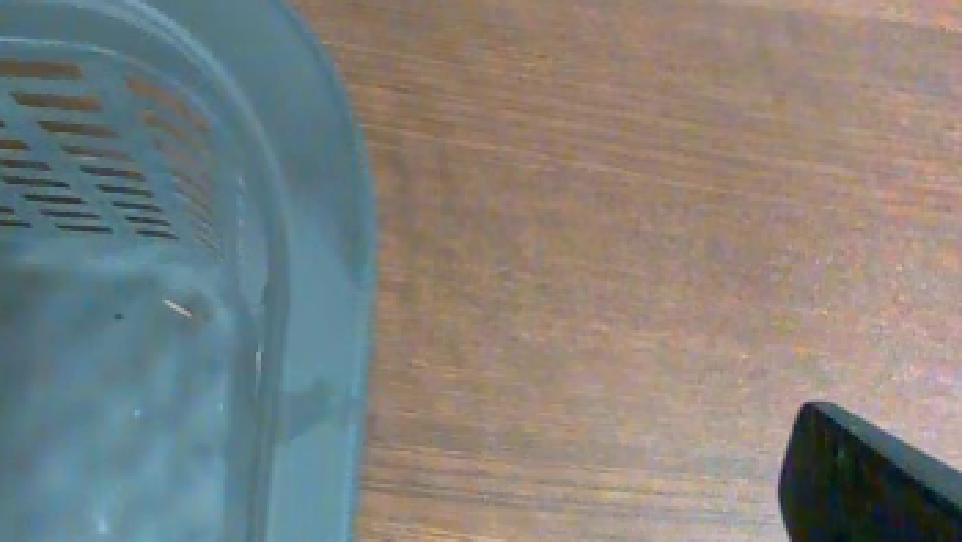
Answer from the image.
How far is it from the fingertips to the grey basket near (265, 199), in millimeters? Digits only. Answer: 79
